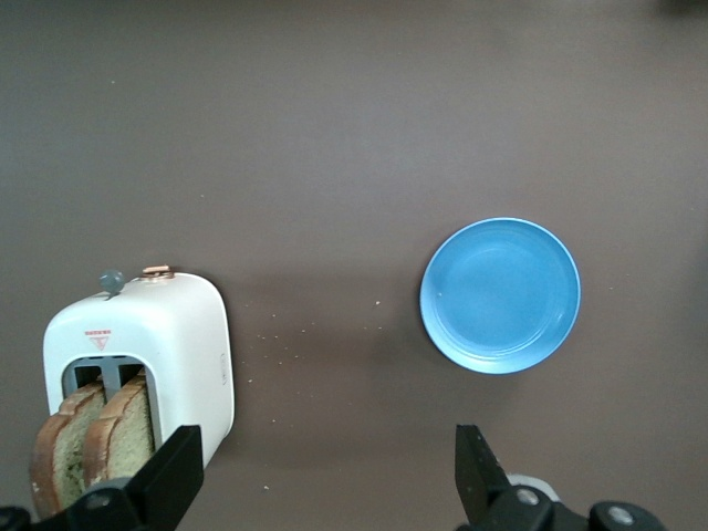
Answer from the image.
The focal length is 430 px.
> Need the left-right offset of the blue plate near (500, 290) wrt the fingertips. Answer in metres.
It comes to 0.191 metres right.
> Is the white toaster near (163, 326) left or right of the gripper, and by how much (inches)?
Just about 6.7 inches left.
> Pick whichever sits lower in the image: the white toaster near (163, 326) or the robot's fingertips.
In the image, the robot's fingertips appear lower than the white toaster near (163, 326).
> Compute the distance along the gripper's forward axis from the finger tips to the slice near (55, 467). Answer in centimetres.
Around 16.9 centimetres to go.
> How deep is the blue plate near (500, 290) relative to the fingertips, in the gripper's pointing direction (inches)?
Roughly 15.1 inches.
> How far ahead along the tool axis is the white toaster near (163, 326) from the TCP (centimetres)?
Roughly 23.2 centimetres ahead of the tips.
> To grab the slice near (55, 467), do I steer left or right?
The slice near (55, 467)? left.
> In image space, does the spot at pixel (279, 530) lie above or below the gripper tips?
In the camera image, the spot at pixel (279, 530) is below the gripper tips.
